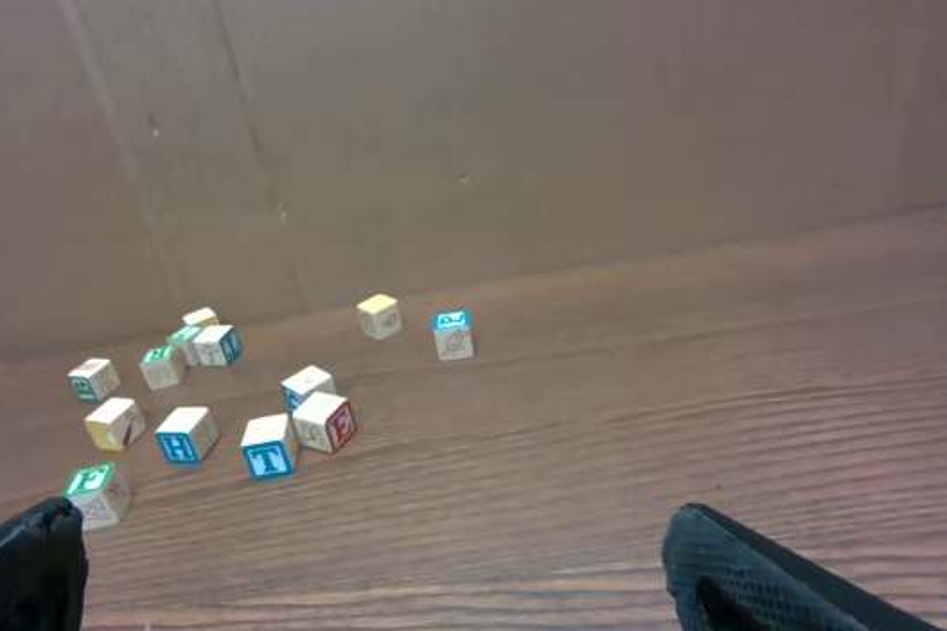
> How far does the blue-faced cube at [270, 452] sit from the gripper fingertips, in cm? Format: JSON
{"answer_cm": 31.7}
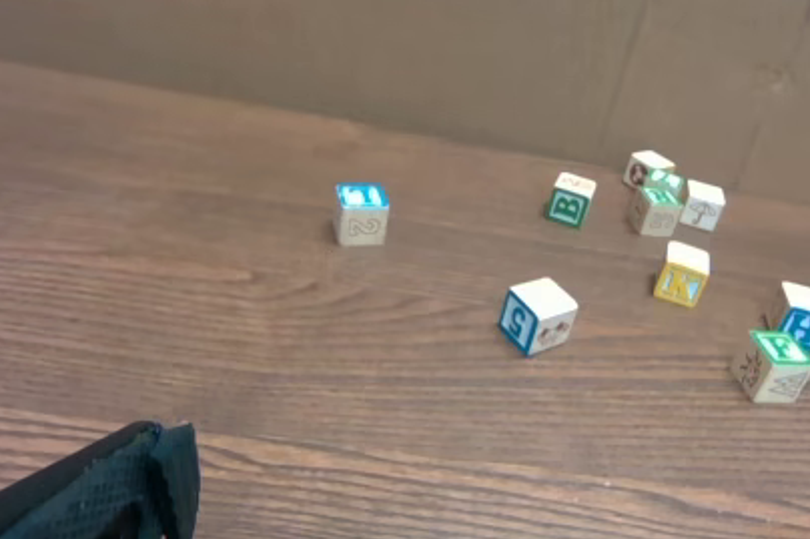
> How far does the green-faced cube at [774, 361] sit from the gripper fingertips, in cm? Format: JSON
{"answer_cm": 32.2}
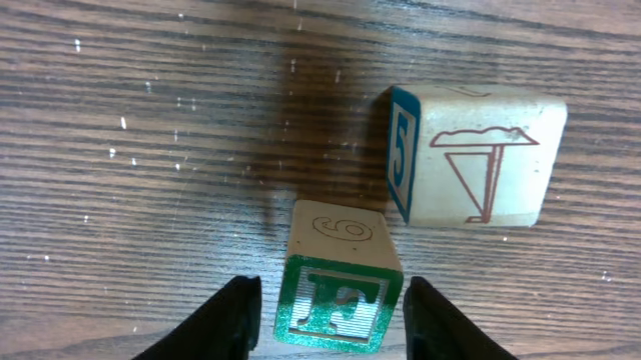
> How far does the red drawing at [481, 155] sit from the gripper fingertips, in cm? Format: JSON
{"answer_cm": 5.9}
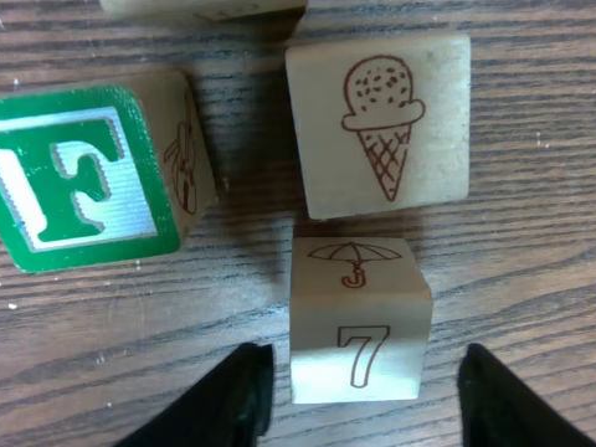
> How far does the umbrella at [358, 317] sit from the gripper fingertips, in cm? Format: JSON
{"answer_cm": 1.8}
